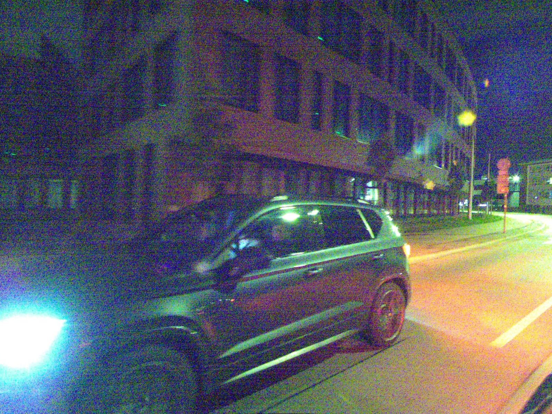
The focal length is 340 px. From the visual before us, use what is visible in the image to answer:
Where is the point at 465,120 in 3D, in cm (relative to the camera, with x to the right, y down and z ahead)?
(2160, -953, 3838)

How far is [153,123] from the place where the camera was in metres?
15.1

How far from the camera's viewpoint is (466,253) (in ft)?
34.4

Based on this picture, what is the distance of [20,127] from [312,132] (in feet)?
146

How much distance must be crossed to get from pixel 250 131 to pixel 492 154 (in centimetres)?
5533

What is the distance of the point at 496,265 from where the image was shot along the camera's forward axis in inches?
337

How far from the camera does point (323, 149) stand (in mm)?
17592

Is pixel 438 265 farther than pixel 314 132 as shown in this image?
No

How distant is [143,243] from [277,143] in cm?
1247

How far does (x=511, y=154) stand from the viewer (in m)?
17.5

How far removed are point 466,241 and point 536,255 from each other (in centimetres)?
235

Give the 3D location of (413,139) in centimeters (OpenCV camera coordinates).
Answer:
(1036, -486, 2546)

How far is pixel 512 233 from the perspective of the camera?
16.5m

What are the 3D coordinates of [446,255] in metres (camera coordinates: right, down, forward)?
(5.05, 1.39, 10.02)

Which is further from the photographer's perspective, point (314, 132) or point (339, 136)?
point (339, 136)

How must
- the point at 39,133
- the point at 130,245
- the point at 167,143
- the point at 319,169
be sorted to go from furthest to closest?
the point at 39,133 → the point at 319,169 → the point at 167,143 → the point at 130,245

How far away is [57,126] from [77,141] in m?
33.2

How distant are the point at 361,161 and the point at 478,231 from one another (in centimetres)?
712

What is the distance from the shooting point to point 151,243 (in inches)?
128

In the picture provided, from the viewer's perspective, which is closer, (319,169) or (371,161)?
(371,161)

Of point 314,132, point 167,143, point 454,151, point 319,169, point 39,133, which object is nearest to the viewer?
point 167,143

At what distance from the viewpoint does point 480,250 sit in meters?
11.4

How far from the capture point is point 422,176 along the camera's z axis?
2660 cm
